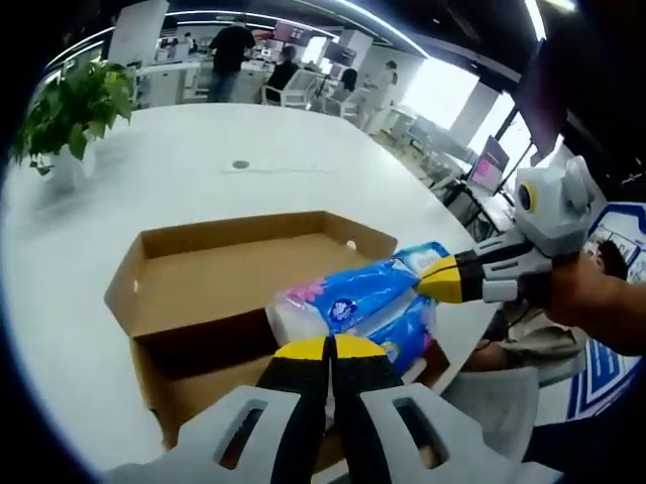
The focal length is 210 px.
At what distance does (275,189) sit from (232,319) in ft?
1.08

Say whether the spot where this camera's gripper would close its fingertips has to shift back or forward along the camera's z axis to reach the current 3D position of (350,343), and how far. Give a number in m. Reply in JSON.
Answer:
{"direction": "back", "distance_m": 0.028}

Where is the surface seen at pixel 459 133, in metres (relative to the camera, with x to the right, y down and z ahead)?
(2.703, -2.244, 3.470)

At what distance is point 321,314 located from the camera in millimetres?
122

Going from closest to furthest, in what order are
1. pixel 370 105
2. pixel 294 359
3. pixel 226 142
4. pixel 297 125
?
pixel 294 359
pixel 226 142
pixel 297 125
pixel 370 105

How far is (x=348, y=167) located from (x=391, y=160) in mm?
318

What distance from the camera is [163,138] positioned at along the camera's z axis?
16.52 inches

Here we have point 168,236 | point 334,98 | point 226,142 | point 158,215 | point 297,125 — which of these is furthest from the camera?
point 334,98

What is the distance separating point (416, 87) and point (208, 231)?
5.42m

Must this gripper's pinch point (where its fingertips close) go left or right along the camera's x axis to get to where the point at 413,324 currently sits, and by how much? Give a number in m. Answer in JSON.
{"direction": "right", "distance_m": 0.064}

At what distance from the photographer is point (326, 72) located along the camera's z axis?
281.1 cm

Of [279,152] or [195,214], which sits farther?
[279,152]

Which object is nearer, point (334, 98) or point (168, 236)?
point (168, 236)

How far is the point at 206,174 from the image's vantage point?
388 millimetres

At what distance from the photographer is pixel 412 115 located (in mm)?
4030

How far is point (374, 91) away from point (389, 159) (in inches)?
114.16

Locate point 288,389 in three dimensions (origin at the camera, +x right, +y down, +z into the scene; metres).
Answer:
(-0.016, 0.054, 0.062)

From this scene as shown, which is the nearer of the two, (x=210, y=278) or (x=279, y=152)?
(x=210, y=278)

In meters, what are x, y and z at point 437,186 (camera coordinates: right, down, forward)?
(1.233, -0.629, 2.197)

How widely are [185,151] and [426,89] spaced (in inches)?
204.94

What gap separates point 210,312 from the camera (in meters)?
0.16

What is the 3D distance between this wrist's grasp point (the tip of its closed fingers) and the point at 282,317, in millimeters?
28

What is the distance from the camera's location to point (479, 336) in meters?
0.36

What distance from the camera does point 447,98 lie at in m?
3.38

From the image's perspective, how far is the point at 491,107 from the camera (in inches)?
110.37

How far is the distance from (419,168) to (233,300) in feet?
12.58

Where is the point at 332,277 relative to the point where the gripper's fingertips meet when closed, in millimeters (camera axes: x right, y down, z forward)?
(4, -25, 17)
